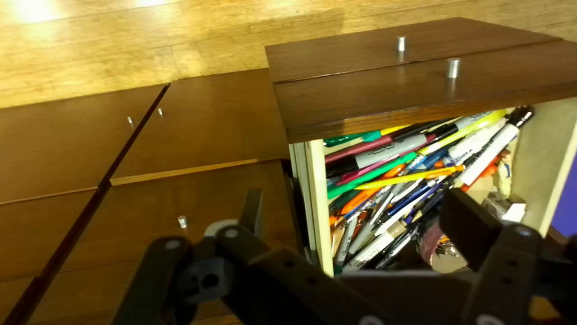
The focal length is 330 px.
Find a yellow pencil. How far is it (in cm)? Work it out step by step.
Position in the image: (431, 174)
Edge pixels: (355, 188), (463, 168)
Span in pixels = sqrt((463 - 355)**2 + (188 - 168)**2) = 110 px
Actual span ~ 14.2 cm
Depth = focal length * actual span / span in pixels = 330 * 14.2 / 110 = 42.6 cm
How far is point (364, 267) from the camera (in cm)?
49.0
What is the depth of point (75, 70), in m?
1.212
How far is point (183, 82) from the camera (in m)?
1.249
